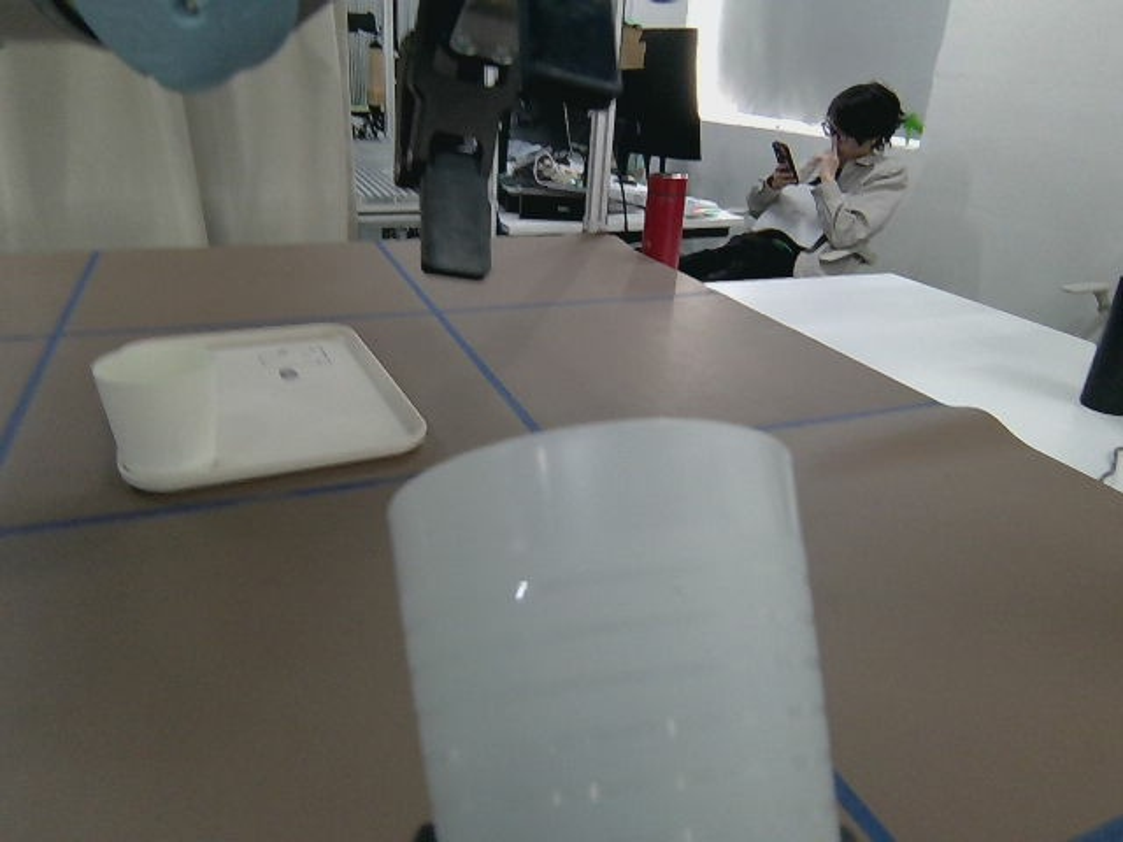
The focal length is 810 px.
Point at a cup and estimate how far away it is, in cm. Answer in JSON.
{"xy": [606, 597], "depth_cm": 9.9}
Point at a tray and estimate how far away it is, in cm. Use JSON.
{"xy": [306, 399], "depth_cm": 71.5}
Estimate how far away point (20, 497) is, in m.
0.544
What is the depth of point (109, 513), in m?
0.532
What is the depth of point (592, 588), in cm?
9.9
